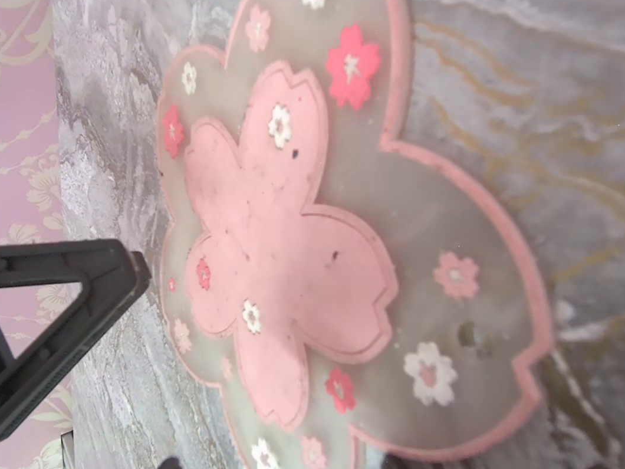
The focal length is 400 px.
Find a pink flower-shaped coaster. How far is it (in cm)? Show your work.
Position in the image: (355, 307)
Endpoints: (228, 41), (430, 460)
Size in the image = sqrt((430 - 228)^2 + (460 - 41)^2) = 465 px
Actual size ≈ 12.0 cm
Distance = focal length * actual size / size in the image = 400 * 12.0 / 465 = 10.3 cm
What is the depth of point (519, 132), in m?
0.066
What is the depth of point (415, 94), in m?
0.078
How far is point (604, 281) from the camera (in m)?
0.059
